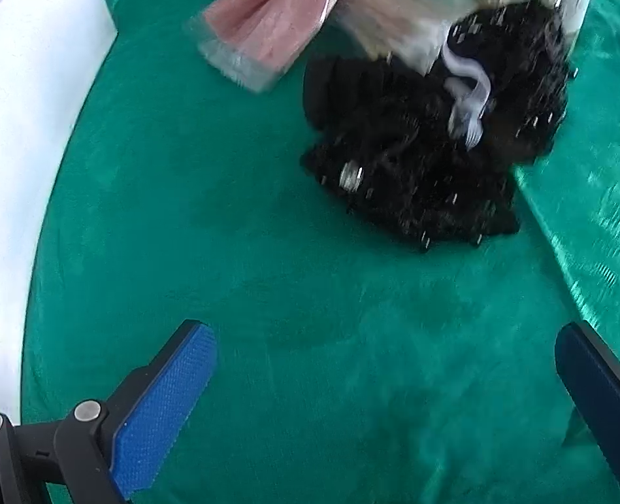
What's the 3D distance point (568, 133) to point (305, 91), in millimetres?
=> Approximately 135 mm
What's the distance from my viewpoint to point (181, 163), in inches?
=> Approximately 7.8 in
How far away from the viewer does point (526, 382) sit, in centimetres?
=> Approximately 12.2 cm
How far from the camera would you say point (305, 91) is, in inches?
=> Approximately 6.0 in
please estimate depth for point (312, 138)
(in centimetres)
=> Approximately 19.1 cm
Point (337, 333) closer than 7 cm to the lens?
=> No
